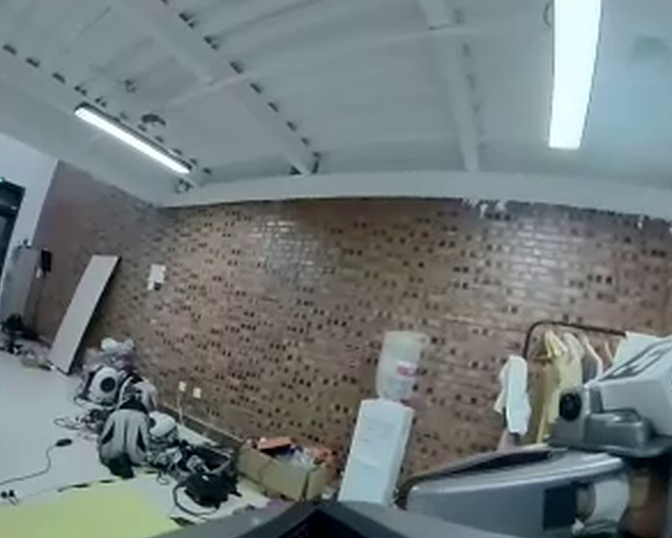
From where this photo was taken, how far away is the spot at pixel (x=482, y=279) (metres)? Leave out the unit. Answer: 2.43
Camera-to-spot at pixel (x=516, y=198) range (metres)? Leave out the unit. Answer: 2.48
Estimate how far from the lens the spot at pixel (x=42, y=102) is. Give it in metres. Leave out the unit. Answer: 2.61
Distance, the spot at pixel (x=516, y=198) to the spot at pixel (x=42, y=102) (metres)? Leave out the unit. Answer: 4.20
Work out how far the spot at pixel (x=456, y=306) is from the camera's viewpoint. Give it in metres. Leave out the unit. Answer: 2.44
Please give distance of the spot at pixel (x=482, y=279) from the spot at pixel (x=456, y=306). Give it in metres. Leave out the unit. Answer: 0.27
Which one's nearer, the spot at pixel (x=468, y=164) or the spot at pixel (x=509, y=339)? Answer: spot at pixel (x=509, y=339)
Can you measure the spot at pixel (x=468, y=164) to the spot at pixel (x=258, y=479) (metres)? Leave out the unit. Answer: 2.80
